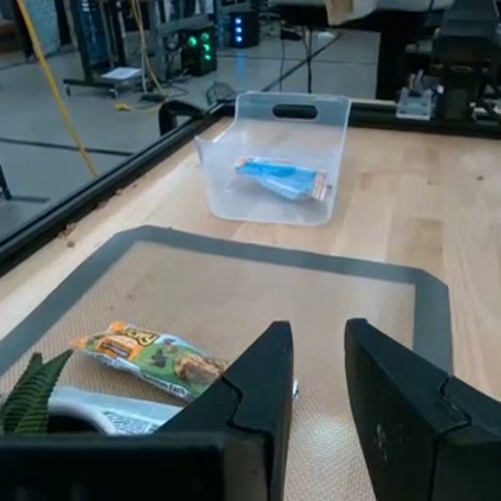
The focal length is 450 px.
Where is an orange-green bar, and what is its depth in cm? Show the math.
Position in the image: (149, 351)
Edges: (140, 377), (160, 333)
Size in pixels = sqrt((160 - 140)**2 + (377 - 333)**2) = 48 px
Actual size ~ 3.0 cm
Depth = focal length * actual size / size in pixels = 450 * 3.0 / 48 = 28.1 cm
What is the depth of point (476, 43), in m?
0.603
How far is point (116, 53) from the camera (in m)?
4.436
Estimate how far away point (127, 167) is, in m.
0.533
